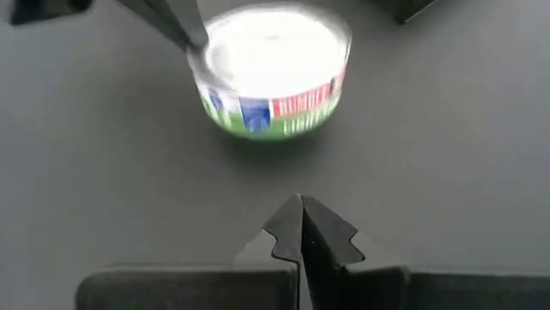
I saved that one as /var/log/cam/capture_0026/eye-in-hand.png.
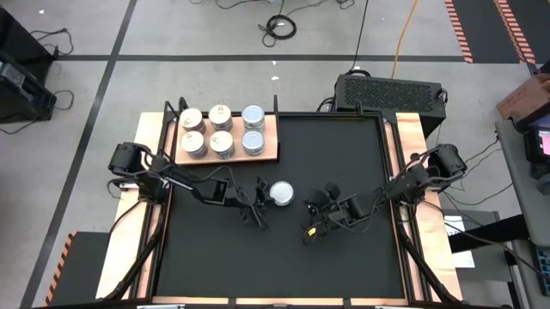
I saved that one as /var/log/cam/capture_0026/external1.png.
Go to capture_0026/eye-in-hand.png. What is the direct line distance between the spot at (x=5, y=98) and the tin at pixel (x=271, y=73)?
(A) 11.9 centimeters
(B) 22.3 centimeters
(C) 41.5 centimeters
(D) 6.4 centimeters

(B)

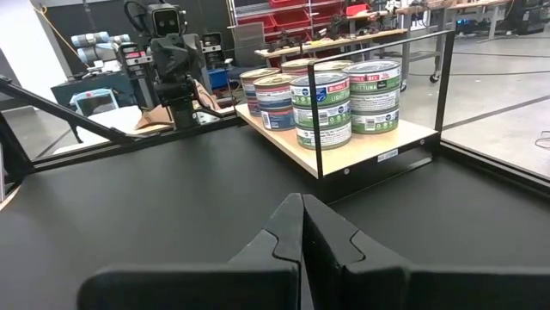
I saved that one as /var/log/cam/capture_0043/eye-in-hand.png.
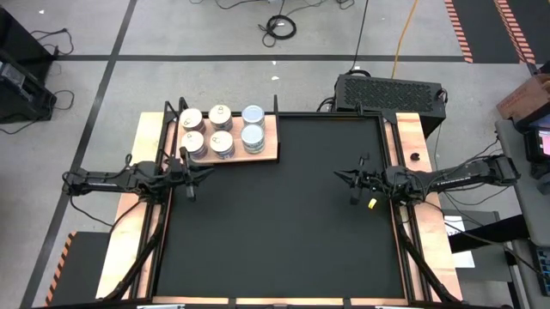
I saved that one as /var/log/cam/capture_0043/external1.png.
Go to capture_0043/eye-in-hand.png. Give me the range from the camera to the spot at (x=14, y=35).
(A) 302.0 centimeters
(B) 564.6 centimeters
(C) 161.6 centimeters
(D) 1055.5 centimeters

(A)

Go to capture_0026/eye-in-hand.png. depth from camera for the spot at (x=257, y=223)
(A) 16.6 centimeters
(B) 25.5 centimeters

(A)

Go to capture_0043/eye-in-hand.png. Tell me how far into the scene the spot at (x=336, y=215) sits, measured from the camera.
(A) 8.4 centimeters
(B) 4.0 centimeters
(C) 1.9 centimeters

(A)

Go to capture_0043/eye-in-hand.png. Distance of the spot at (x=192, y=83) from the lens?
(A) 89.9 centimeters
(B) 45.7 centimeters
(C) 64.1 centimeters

(C)

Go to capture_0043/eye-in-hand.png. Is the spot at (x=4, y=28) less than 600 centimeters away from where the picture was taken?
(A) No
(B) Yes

(B)

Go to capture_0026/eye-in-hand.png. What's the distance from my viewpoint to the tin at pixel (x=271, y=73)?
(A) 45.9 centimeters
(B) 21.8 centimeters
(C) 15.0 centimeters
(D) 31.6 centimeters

(C)

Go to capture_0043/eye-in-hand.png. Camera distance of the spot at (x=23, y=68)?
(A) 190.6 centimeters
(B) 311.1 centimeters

(B)

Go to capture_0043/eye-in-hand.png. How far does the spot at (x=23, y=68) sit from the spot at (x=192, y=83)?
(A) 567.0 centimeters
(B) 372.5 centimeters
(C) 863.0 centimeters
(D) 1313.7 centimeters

(B)

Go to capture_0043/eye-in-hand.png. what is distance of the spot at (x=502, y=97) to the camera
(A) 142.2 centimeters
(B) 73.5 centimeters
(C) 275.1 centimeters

(C)

